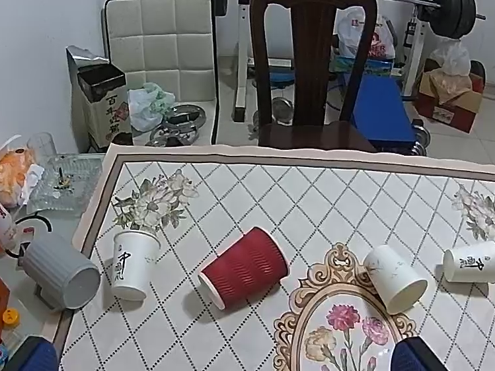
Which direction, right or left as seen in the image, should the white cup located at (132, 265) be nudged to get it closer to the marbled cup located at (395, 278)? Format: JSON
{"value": "right"}
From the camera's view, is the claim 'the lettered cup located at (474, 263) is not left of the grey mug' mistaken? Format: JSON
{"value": "no"}
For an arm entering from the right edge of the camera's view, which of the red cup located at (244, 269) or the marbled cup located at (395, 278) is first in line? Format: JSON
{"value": "the marbled cup"}
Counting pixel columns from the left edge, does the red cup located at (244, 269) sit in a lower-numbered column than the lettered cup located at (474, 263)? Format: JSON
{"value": "yes"}
